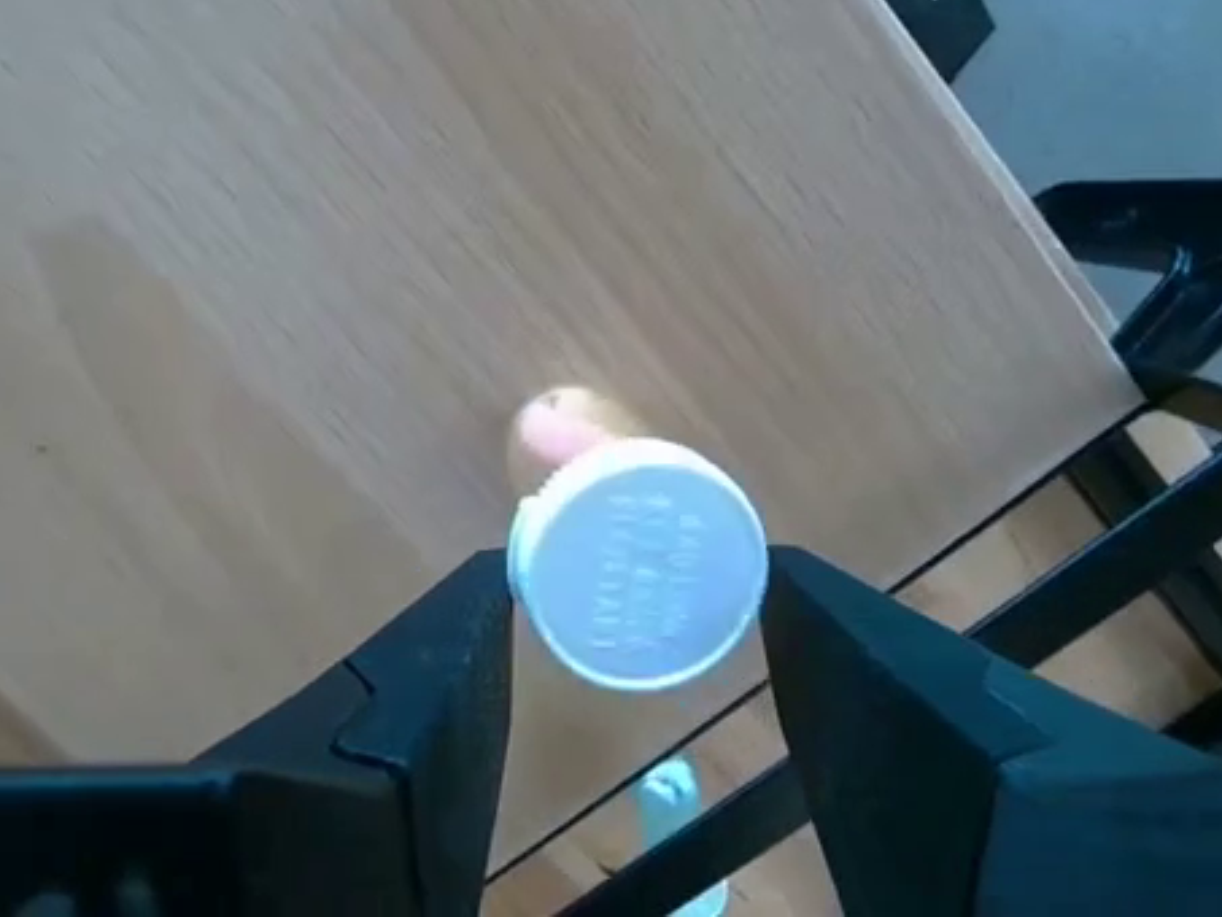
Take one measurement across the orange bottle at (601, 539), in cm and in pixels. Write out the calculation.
True span ~ 2.8 cm
Endpoints: (511, 539), (764, 539)
Span in pixels = 764 - 511 = 253 px
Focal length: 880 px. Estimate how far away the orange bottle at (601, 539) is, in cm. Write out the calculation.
Distance = focal length * true span / span in pixels = 880 * 2.8 / 253 = 9.7 cm
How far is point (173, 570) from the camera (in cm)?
15.8
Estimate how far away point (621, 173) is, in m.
0.14
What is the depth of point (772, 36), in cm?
13.7
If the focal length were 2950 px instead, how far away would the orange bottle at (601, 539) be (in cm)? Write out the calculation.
Distance = focal length * true span / span in pixels = 2950 * 2.8 / 253 = 32.6 cm
